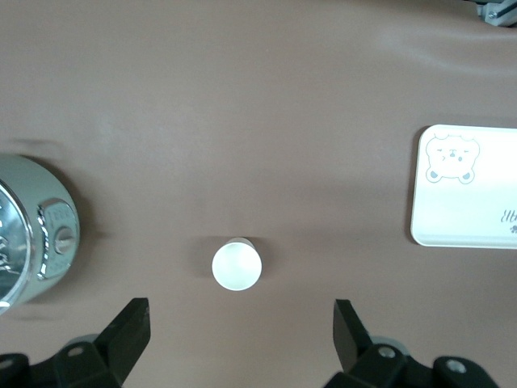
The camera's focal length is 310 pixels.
Question: distance left right from fingers to the steel pot at pixel [32, 234]? Tell me briefly.
Answer: Approximately 0.302 m left.

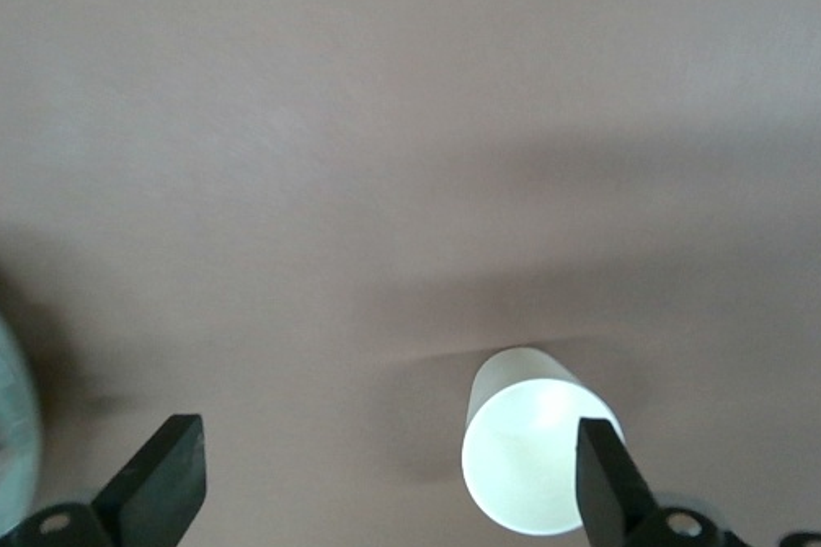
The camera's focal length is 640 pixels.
Question: distance left right from fingers to the cup at pixel [526, 461]? Tell me briefly.
Answer: Approximately 0.057 m right.

